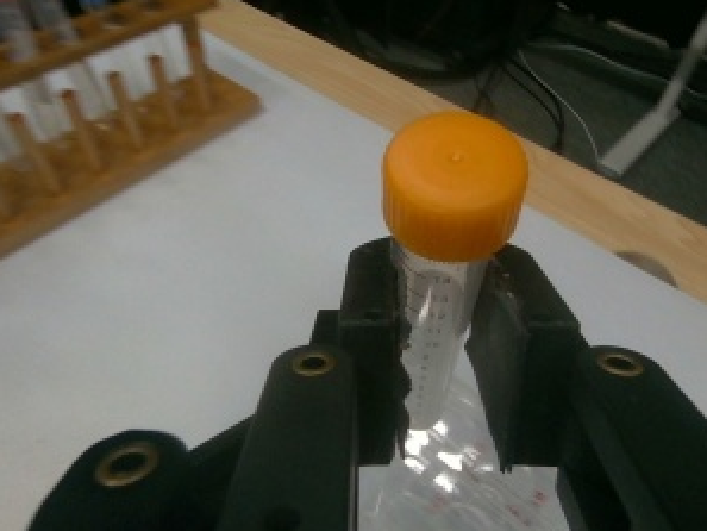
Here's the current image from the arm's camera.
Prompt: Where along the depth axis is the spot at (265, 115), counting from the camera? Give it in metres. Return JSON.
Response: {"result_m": 0.424}

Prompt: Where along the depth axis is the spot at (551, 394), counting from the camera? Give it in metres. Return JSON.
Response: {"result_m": 0.075}

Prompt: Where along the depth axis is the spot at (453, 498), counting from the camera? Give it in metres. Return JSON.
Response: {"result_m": 0.224}

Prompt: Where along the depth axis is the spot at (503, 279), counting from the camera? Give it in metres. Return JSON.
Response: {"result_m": 0.083}

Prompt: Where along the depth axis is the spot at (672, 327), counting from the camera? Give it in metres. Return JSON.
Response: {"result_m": 0.295}

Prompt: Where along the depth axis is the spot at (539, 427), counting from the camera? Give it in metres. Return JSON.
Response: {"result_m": 0.077}

